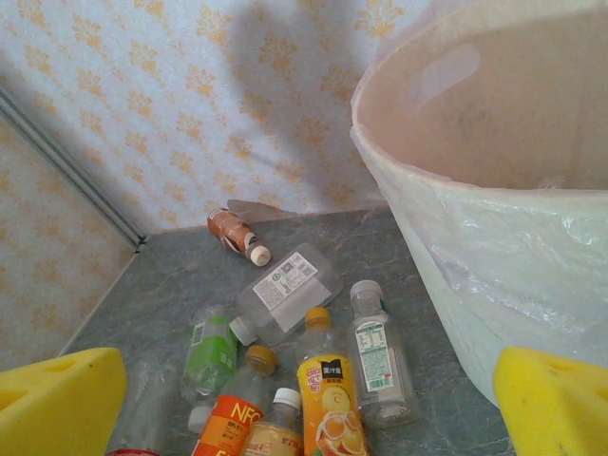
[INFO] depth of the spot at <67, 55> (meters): 0.612
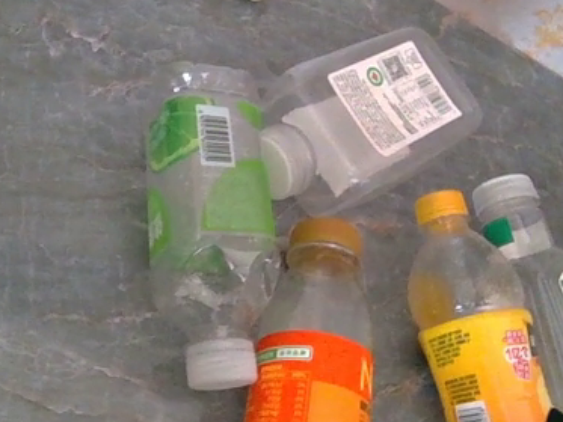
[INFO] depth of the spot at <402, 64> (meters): 0.386
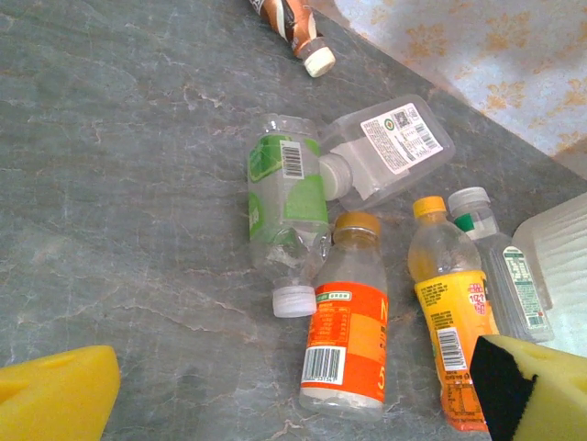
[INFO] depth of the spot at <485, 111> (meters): 0.533
